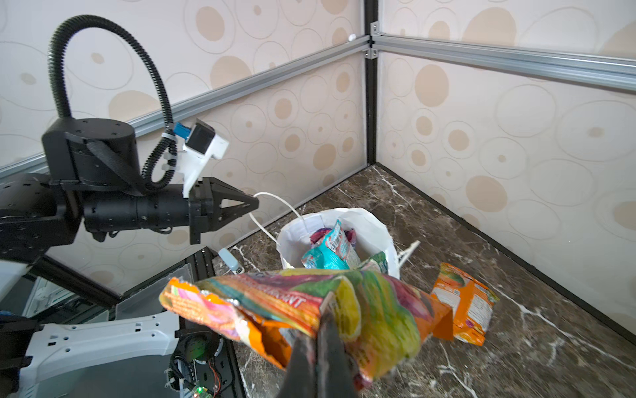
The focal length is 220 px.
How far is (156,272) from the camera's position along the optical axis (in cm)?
73.2

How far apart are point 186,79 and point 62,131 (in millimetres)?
369

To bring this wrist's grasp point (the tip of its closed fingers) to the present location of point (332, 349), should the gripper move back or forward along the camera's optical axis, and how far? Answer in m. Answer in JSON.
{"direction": "back", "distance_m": 0.023}

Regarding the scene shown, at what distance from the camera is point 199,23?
0.48m

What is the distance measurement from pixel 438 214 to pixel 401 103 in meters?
0.35

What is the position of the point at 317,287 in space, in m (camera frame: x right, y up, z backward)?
(0.000, -0.037, -0.097)

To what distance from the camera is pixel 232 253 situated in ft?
2.45

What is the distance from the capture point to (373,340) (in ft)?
0.31

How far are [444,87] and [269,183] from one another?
0.59m

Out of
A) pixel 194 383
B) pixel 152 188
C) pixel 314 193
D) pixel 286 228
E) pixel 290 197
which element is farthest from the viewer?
pixel 314 193

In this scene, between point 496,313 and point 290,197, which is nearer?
point 496,313

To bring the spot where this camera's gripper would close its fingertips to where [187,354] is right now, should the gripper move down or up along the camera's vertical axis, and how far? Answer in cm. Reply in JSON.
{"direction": "down", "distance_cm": 25.6}

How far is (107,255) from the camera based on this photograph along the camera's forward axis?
625mm

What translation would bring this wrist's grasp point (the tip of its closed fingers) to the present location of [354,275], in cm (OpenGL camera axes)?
(2.0, 1.4, -1.7)

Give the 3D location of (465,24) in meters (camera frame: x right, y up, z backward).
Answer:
(0.320, 0.349, -0.481)

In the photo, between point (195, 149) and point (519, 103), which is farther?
point (519, 103)

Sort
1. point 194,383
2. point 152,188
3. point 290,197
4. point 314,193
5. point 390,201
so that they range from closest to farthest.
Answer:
point 152,188
point 194,383
point 390,201
point 290,197
point 314,193

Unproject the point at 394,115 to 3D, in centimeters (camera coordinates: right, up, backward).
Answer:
(26.9, 26.6, -78.1)

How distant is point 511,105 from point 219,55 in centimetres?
66.4

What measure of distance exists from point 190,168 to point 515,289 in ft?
2.39

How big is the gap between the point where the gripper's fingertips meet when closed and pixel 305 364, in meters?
0.03

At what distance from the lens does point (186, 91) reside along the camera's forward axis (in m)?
0.53

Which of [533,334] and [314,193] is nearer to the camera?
[533,334]

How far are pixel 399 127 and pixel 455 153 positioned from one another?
21.0 centimetres

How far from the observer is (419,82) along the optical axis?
63.8 cm

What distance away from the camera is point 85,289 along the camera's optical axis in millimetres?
615

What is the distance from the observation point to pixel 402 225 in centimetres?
70.7
